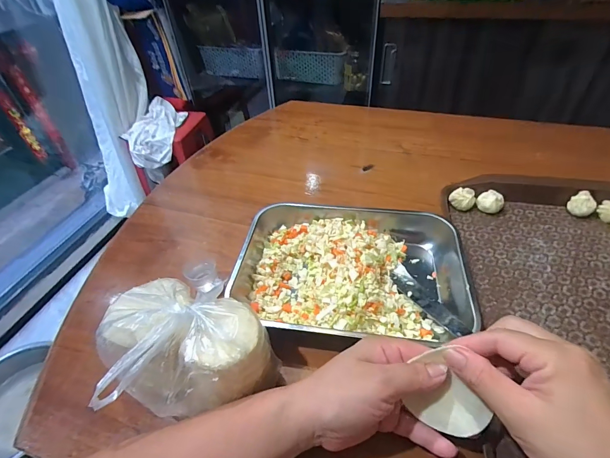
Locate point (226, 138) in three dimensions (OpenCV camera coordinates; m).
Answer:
(-0.159, -0.183, 0.656)

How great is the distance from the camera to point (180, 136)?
4.778 feet

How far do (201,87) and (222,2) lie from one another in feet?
1.49

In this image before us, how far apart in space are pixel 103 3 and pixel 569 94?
72.33 inches

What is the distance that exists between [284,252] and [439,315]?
0.19m

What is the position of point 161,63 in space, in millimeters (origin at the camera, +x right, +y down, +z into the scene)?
(-692, -795, 1565)

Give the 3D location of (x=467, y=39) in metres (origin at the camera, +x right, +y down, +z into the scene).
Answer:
(0.587, -0.684, 1.176)

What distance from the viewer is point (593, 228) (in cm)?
43.6

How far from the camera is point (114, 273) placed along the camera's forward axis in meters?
0.44

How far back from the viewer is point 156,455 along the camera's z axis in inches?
8.86

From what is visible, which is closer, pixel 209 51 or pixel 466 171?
pixel 466 171

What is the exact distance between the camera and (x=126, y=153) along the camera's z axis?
1586mm

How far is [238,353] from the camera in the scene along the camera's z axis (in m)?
0.25

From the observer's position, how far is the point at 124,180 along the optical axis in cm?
170.1

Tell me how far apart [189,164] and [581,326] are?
57.8cm

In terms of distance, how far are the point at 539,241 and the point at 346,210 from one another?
0.25 meters

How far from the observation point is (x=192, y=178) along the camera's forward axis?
54.2cm

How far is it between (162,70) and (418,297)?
1.70 meters

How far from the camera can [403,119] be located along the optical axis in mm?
688

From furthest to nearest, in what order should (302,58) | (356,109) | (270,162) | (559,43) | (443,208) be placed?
(302,58) → (559,43) → (356,109) → (270,162) → (443,208)

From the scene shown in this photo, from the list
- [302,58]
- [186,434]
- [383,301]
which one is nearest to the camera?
[186,434]

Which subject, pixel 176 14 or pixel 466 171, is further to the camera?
pixel 176 14

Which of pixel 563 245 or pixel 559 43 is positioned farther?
pixel 559 43
